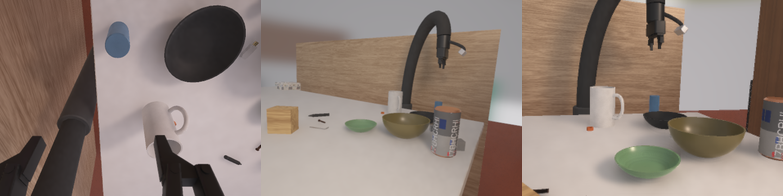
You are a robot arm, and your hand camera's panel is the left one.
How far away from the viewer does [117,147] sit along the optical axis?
50.0 centimetres

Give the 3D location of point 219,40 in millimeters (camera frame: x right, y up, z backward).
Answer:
(165, 106, -301)

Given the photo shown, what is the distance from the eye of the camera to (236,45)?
0.29m

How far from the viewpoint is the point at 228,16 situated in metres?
0.26

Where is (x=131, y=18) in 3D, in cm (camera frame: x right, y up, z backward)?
(0.2, 13.9, -27.7)

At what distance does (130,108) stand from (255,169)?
1.819 ft

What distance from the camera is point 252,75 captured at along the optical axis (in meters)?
0.36

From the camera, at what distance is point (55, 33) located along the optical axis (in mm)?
601

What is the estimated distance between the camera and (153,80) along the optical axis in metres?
0.35

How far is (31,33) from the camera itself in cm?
44.1

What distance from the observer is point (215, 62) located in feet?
1.04

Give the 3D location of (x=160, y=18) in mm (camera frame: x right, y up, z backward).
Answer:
(52, 139, -279)

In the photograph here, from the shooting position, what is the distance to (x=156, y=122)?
337mm

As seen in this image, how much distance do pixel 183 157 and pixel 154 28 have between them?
43.4 cm

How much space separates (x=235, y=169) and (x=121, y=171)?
1.370 feet

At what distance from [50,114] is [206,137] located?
0.55 meters

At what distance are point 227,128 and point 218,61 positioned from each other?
0.24 metres
